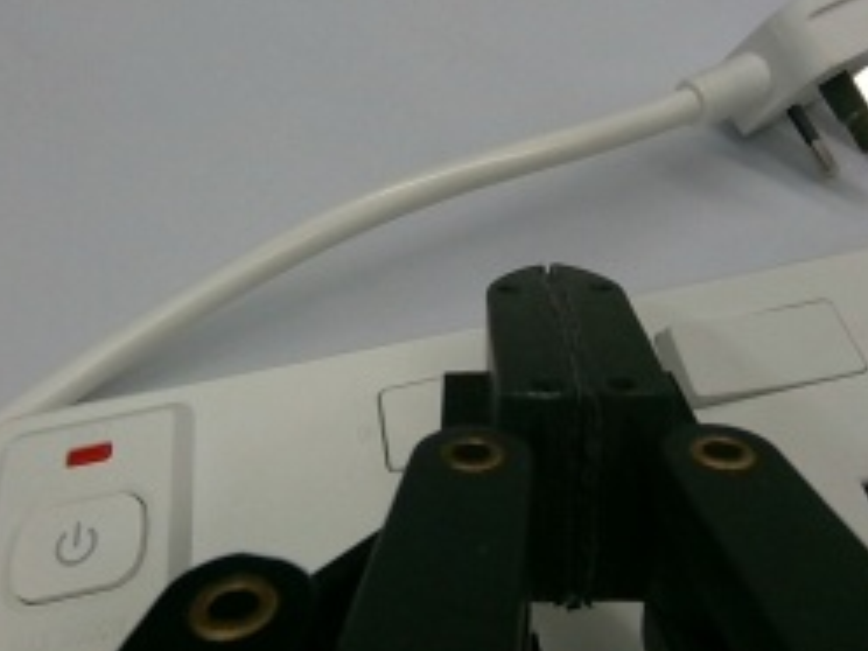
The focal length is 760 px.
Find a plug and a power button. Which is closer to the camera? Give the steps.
Plug: at (813, 47), depth ≈ 15.0 cm
Power button: at (78, 547), depth ≈ 10.3 cm
Comparison: 10.3 < 15.0
Answer: power button
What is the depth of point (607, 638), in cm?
7.8
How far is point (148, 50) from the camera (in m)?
0.217
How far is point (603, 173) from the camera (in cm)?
17.8
